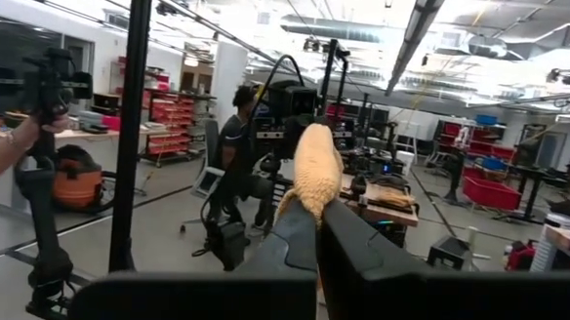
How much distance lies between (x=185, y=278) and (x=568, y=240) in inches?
76.57

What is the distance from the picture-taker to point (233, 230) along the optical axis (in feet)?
3.119

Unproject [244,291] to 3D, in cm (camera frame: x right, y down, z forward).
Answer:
(-0.4, 1.4, 3.4)

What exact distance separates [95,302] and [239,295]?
0.016 metres

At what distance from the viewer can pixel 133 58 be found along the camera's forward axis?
2.244 ft

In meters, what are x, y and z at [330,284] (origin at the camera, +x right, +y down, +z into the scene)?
(0.012, 0.033, 0.084)

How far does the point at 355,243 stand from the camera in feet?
0.228

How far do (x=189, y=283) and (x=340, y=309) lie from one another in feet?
0.177

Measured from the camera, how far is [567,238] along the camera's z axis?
144.9 cm

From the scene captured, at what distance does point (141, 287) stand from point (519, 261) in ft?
14.277

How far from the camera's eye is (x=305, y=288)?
3.5 centimetres

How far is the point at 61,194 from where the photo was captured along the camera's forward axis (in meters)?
3.185

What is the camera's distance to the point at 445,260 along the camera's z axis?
259.3 centimetres

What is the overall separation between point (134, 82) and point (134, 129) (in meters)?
0.105

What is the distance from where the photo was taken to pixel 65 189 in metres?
3.189

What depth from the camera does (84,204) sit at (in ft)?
10.650

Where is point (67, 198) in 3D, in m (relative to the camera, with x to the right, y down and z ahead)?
(-2.219, 0.393, 3.200)
